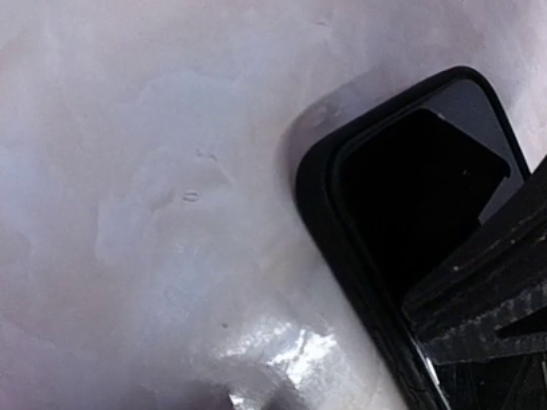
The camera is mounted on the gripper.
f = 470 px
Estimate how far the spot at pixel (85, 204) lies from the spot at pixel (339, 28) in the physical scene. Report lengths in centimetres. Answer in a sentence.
The spot at pixel (85, 204) lies at a distance from the spot at pixel (339, 28) of about 8.0cm.
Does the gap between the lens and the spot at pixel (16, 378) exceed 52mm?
yes
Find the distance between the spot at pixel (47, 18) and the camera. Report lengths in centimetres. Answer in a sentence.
Along the camera's viewing axis, the spot at pixel (47, 18) is 8.7cm out.
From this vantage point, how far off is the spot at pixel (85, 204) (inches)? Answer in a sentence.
The z-distance from the camera to the spot at pixel (85, 204) is 3.5in.
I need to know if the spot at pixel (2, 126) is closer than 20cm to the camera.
yes
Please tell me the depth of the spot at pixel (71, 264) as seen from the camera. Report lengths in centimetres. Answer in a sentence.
Relative to the camera, the spot at pixel (71, 264) sits at a depth of 8.6cm.
